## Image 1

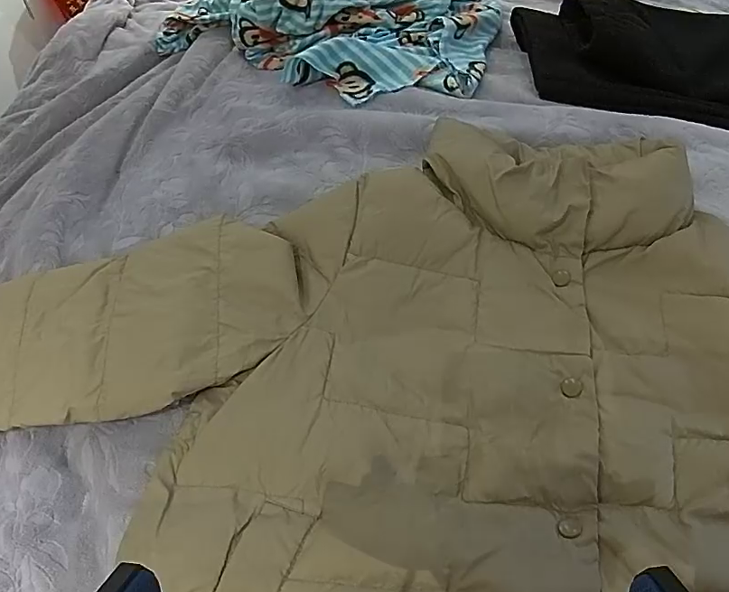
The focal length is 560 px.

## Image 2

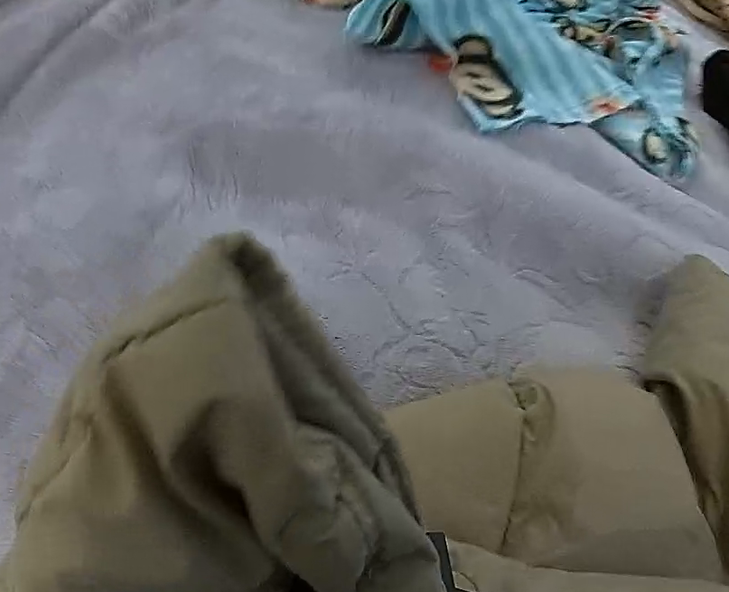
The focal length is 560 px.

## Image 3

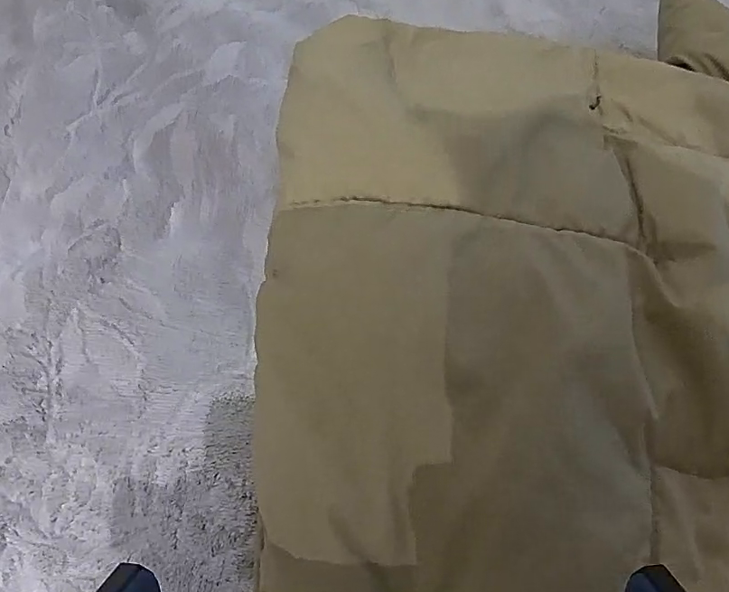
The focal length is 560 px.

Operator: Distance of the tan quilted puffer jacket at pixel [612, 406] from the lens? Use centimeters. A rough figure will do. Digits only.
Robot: 14
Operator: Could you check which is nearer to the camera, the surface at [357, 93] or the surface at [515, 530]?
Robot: surface at [515, 530]
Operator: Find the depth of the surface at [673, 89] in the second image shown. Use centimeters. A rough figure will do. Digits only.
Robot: 36
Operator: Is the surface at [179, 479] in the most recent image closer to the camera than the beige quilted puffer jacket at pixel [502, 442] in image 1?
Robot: yep
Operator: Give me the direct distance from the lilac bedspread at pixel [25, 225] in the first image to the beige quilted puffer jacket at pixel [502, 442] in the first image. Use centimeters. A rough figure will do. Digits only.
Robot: 54
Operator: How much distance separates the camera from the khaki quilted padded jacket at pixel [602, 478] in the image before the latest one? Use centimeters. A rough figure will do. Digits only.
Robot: 15
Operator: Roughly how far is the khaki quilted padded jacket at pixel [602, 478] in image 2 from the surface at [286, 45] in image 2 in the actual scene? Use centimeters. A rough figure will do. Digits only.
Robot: 30
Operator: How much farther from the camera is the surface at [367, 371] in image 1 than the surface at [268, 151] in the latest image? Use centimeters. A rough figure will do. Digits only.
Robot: 14
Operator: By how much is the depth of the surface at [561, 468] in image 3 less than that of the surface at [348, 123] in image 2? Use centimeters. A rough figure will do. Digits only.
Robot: 14
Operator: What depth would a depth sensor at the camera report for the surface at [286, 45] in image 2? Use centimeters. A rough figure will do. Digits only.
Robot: 32
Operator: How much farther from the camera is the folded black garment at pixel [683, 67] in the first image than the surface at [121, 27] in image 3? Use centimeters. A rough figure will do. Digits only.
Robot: 29
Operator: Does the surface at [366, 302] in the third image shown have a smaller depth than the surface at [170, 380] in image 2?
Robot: nope
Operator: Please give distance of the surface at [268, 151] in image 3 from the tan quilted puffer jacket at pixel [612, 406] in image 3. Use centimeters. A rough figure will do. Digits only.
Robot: 17
